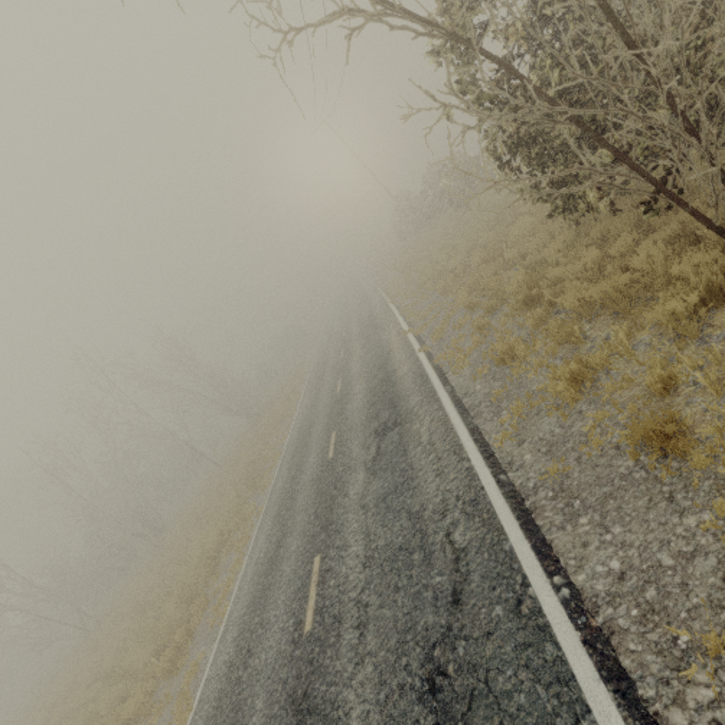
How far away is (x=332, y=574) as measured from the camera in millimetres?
7574

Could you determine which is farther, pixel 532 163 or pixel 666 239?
pixel 532 163

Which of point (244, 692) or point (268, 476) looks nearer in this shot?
point (244, 692)

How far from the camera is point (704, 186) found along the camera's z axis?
23.0ft

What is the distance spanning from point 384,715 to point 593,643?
92.1 inches

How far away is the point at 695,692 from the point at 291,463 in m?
14.1

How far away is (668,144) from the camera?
597 cm

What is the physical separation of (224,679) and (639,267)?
31.7ft

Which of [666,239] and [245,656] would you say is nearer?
[666,239]

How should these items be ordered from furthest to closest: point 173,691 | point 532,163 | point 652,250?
point 173,691, point 532,163, point 652,250

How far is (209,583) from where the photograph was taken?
574 inches

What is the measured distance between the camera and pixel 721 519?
351 centimetres

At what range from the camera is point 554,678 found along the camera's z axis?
3.48 metres

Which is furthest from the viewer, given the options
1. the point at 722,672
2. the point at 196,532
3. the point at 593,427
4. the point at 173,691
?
the point at 196,532

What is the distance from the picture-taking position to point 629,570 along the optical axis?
382 centimetres

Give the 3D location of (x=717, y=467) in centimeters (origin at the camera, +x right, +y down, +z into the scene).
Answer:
(311, 93, 385)

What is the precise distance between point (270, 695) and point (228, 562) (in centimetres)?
868

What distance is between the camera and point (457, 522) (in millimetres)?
5959

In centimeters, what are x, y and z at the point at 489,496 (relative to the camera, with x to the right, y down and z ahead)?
(167, 177, 587)

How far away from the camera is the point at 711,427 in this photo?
13.4 feet

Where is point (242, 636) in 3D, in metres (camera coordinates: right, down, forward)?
(-2.34, 5.38, 8.85)
